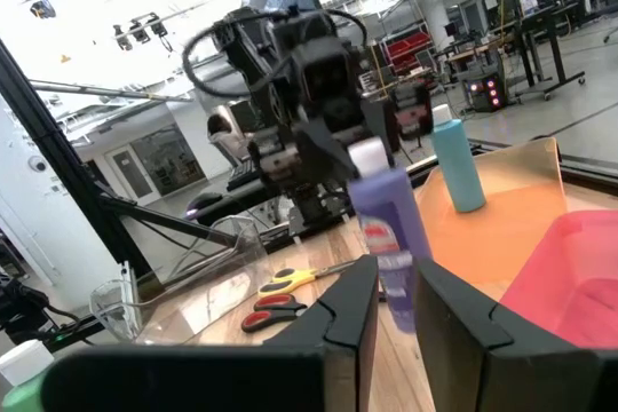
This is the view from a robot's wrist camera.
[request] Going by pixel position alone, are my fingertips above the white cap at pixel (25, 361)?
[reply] Yes
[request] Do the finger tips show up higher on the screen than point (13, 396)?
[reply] Yes
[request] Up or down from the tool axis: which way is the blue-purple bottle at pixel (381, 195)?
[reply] Down
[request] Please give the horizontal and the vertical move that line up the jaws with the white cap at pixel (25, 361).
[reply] 25.4 cm left / 14.2 cm down
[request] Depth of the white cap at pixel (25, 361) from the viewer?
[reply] About 26.8 cm
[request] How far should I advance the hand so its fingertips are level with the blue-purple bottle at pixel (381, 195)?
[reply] About 16.7 cm
